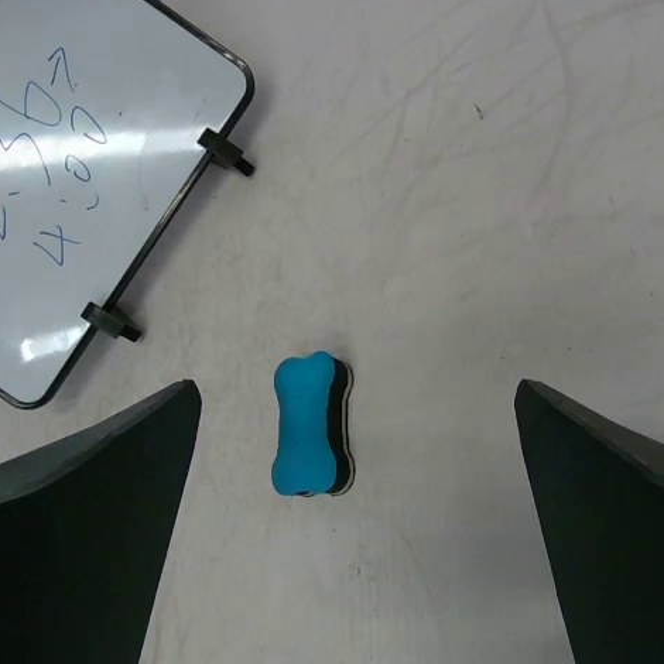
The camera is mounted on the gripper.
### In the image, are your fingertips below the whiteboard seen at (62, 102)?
Yes.

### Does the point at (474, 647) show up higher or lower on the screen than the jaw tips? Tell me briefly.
In the 2D image, the point at (474, 647) appears lower than the jaw tips.

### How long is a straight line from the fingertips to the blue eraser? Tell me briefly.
Distance from the fingertips to the blue eraser: 130 mm.

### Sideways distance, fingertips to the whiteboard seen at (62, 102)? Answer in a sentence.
Measured sideways from the fingers, the position of the whiteboard is 211 mm to the left.

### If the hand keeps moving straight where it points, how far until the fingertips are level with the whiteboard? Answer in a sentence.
To be level with the whiteboard, the gripper must still advance 292 mm.

